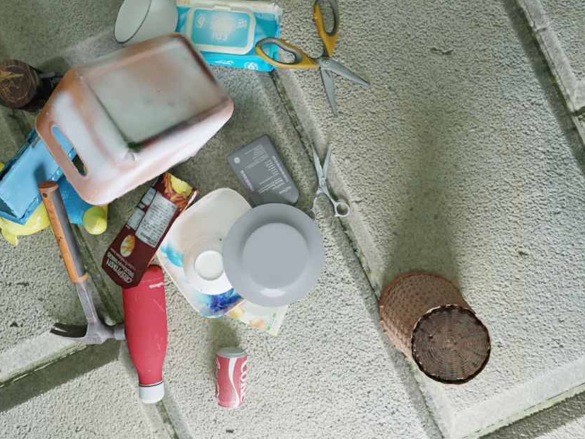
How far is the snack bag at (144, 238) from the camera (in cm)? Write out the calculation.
Edge pixels: (180, 179), (113, 280)
Physical size parallel to the image plane ≈ 20.8 cm
Size in pixels = √((180 − 113)² + (280 − 179)²) = 121 px
Focal length ≈ 650 px
Distance = focal length × physical size / size in pixels = 650 × 20.8 / 121 = 111.7 cm
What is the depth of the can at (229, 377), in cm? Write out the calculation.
Edge pixels: (231, 346), (231, 408)
Physical size parallel to the image plane ≈ 10.8 cm
Size in pixels = 408 − 346 = 62 px
Distance = focal length × physical size / size in pixels = 650 × 10.8 / 62 = 113.2 cm
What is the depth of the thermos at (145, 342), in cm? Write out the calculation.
Edge pixels: (148, 266), (156, 402)
Physical size parallel to the image plane ≈ 23.9 cm
Size in pixels = √((156 − 148)² + (402 − 266)²) = 136 px
Distance = focal length × physical size / size in pixels = 650 × 23.9 / 136 = 114.2 cm
